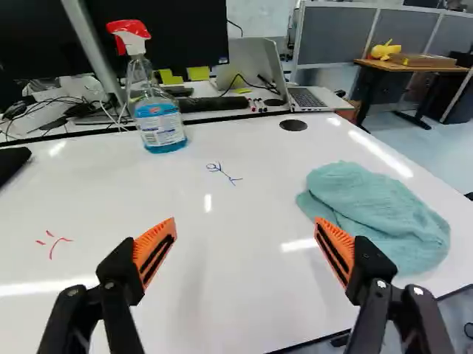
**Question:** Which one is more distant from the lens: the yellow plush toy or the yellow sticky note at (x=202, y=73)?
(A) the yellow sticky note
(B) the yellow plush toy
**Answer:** B

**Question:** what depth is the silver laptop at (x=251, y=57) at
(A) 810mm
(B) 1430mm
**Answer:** A

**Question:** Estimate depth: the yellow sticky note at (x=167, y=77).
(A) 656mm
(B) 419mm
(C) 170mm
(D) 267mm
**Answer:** A

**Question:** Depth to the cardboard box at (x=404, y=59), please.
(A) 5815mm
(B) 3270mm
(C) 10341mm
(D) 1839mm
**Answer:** D

